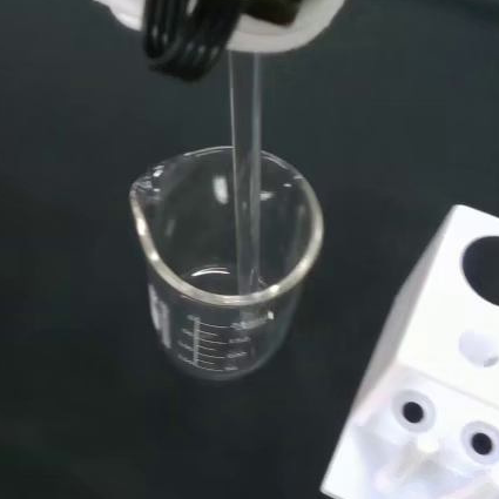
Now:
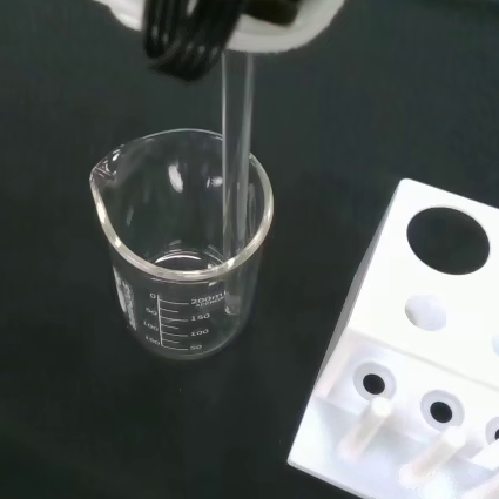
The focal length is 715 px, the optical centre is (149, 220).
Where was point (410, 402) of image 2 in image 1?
[451, 433]
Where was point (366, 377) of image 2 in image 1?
[406, 405]
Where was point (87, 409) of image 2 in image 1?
[117, 425]
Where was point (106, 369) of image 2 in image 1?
[137, 384]
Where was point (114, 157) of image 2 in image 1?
[156, 174]
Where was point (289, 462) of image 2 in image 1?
[323, 490]
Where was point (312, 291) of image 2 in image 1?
[352, 312]
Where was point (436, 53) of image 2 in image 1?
[486, 67]
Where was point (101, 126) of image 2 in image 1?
[137, 132]
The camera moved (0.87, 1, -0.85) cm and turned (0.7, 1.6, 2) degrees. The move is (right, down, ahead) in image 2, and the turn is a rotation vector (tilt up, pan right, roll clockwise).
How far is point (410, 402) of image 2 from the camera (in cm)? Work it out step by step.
In image 1: (451, 433)
Lens distortion: small
Without the rotation = (451, 433) rotated by (-0.7, -1.6, -2) degrees = (436, 430)
Shift in y = 430 - 402 = 28 px
Pixels from centre = 430 - 220 = 210 px
Depth = (focal length * move down - pixels from centre * move ahead) / shift = (715 * 1 - 210 * (-0.85)) / 28 = (715 - (-178.5)) / 28 = 893.5 / 28 = 31.9 cm
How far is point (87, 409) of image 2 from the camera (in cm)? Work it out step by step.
In image 1: (117, 425)
Lens distortion: small
Without the rotation = (117, 425) rotated by (-0.7, -1.6, -2) degrees = (104, 436)
Shift in y = 436 - 409 = 27 px
Pixels from centre = 436 - 220 = 216 px
Depth = (focal length * move down - pixels from centre * move ahead) / shift = (715 * 1 - 216 * (-0.85)) / 27 = (715 - (-183.6)) / 27 = 898.6 / 27 = 33.3 cm
